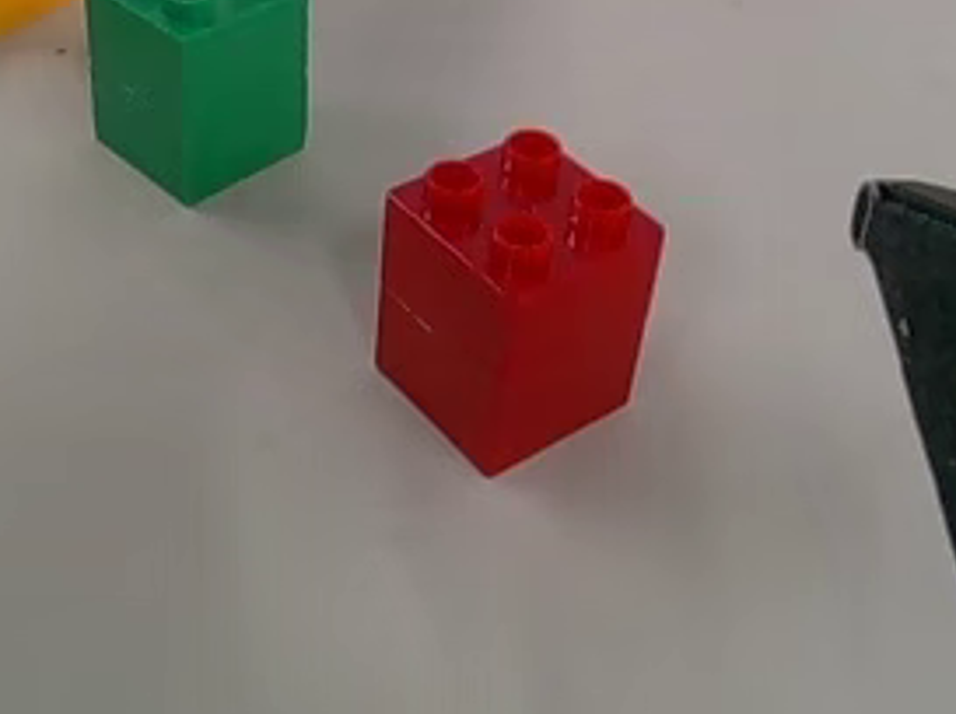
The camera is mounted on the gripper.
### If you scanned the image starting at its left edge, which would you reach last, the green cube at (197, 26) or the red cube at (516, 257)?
the red cube

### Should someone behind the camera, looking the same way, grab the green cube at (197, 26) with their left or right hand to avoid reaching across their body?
left

